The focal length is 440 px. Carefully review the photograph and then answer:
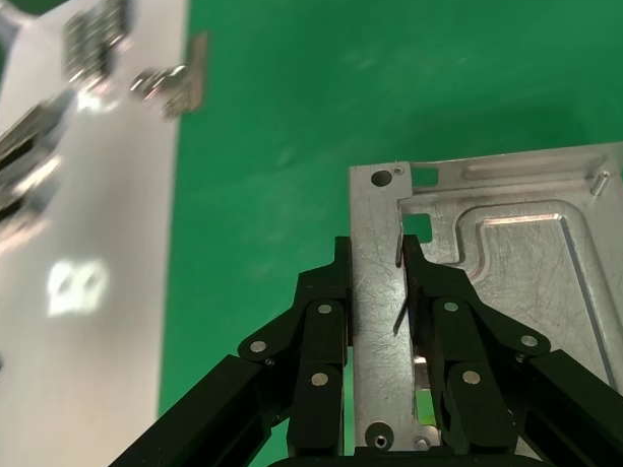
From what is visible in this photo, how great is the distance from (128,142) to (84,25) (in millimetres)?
223

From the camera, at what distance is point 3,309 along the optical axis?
0.49 meters

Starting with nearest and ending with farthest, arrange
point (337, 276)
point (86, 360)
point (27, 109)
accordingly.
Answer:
point (337, 276)
point (86, 360)
point (27, 109)

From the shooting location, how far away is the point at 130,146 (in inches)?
19.59

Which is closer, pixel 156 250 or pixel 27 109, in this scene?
pixel 156 250

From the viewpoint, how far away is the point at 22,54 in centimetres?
67.9

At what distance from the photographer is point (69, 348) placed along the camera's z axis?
42.5 cm

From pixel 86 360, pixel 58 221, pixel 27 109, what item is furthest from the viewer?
pixel 27 109

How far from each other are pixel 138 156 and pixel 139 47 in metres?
0.17

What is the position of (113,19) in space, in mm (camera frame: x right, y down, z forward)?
(-248, -269, 579)

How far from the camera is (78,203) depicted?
0.50 meters

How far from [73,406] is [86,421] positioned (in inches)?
0.88

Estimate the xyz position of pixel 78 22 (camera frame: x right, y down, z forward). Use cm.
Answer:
(-30.9, -28.1, 61.8)

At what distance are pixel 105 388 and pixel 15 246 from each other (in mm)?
231

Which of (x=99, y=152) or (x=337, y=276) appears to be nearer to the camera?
(x=337, y=276)

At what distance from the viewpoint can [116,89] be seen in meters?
0.55

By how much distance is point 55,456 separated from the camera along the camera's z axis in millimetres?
391

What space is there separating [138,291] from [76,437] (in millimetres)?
131

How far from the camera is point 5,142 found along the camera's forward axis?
56.4 cm

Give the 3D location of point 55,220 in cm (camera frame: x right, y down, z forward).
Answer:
(-27.7, -1.3, 50.3)

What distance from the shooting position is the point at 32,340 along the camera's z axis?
451 millimetres

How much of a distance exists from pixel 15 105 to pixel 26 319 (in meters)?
0.33

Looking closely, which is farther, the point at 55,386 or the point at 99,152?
the point at 99,152
